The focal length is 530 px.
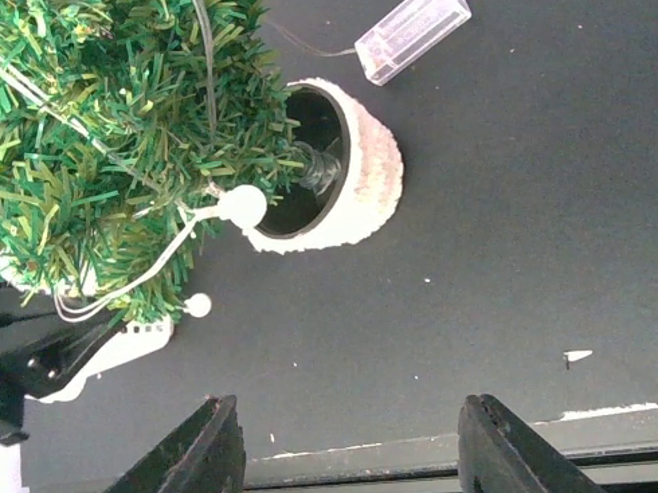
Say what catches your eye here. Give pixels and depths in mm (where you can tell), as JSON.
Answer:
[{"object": "pot", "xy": [361, 186], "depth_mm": 300}, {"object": "tree", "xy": [59, 118]}, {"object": "clear battery box", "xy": [412, 27]}]

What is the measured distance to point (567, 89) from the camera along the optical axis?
281mm

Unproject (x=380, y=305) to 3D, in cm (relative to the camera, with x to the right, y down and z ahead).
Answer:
(3.5, 3.9, 35.1)

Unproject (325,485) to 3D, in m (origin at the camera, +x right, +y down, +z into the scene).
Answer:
(-0.002, 0.173, 0.381)

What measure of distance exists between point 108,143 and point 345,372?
9.57 inches

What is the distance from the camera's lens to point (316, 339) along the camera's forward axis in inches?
15.23

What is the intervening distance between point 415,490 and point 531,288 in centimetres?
14.8

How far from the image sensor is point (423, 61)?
0.343 m

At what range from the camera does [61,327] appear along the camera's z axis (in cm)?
25.5

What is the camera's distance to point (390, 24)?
34.4 centimetres

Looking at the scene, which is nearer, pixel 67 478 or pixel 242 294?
pixel 242 294

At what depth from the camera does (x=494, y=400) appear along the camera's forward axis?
0.087 meters

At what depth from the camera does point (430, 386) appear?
32.2 cm

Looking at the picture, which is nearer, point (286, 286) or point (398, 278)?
point (398, 278)

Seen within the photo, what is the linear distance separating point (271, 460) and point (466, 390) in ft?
0.595

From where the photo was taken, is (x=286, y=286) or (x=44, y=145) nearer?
(x=44, y=145)

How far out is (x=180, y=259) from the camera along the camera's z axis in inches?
9.57

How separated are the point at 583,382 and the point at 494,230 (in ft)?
0.305
